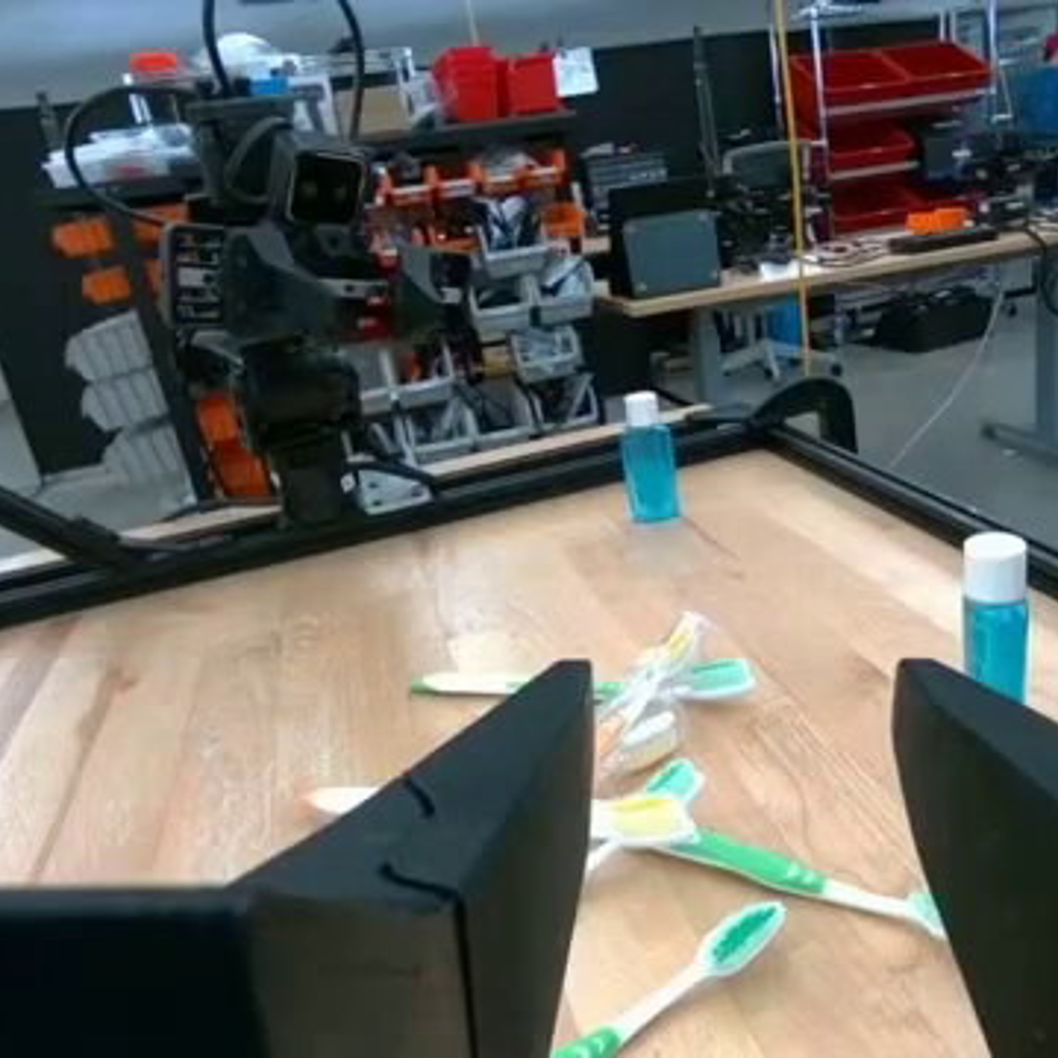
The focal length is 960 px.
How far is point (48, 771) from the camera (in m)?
0.47
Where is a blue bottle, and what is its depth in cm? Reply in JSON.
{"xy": [642, 439], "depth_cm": 66.7}
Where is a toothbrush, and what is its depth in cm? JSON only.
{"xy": [742, 936], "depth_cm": 29.2}
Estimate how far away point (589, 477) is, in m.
0.78
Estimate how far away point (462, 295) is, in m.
0.63
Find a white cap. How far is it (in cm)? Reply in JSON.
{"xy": [994, 548], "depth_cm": 35.8}
